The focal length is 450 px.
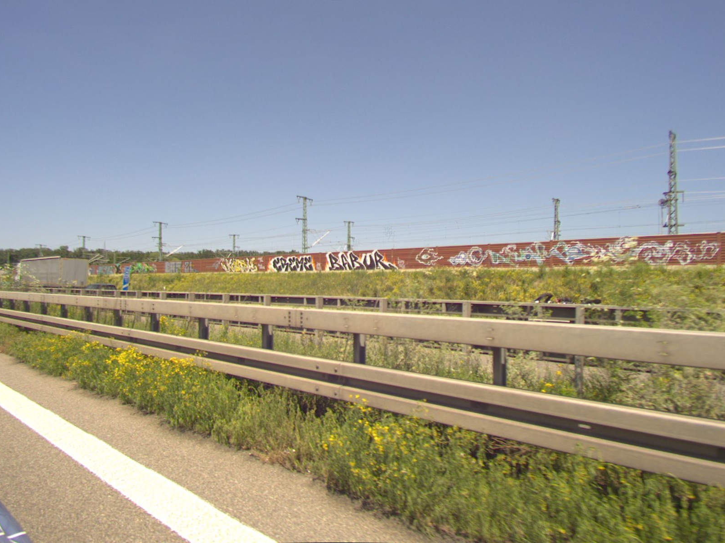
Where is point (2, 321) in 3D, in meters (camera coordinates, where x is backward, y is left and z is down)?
(-10.13, 8.42, 1.13)

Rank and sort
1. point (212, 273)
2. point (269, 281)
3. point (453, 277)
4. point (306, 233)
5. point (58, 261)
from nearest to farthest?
point (453, 277) < point (58, 261) < point (269, 281) < point (212, 273) < point (306, 233)

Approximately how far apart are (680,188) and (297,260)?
37560 millimetres

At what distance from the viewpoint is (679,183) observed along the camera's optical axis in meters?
38.5

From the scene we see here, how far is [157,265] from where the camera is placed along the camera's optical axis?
75.3 meters

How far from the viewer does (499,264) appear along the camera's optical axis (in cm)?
3833

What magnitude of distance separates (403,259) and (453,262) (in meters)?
5.29

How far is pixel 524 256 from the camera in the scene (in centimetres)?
3715

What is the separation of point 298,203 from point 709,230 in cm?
4799

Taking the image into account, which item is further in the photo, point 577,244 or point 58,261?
point 58,261

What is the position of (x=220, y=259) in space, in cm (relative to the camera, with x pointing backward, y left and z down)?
(-6374, 2034, -161)

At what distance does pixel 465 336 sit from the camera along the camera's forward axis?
13.5 metres

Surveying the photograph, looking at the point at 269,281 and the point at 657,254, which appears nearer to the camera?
the point at 657,254

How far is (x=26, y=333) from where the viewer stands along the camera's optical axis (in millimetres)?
9118

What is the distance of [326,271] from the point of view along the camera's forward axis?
50.7 m

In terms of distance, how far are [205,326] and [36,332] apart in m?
3.57

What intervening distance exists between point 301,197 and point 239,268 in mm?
13706

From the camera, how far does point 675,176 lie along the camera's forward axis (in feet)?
128

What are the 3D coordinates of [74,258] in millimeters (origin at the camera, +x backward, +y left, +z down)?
(-41299, 27136, -1181)

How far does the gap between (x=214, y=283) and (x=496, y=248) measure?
121 ft

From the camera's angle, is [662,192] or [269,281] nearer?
[662,192]

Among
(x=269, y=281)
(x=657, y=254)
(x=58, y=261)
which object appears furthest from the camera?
(x=269, y=281)

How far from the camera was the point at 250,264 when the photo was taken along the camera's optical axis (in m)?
59.4
